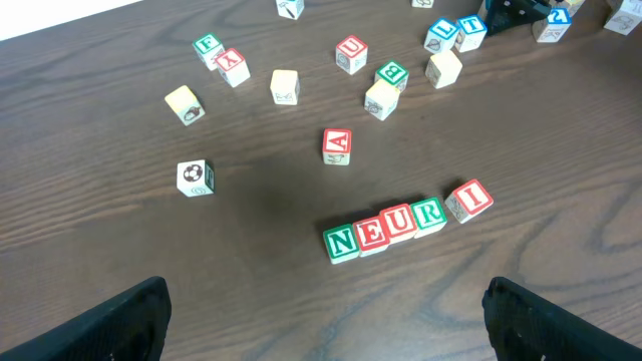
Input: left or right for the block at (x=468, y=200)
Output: right
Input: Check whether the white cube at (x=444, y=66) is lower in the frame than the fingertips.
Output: no
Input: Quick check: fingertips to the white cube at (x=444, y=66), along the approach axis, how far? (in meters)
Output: 0.341
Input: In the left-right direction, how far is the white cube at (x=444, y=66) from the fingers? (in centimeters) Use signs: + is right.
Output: +14.6
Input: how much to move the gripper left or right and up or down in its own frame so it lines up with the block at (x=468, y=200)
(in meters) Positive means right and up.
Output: [+0.146, -0.088]
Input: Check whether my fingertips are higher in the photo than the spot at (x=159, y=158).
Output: no
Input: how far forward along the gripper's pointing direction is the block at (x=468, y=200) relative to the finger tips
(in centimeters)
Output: 21.3
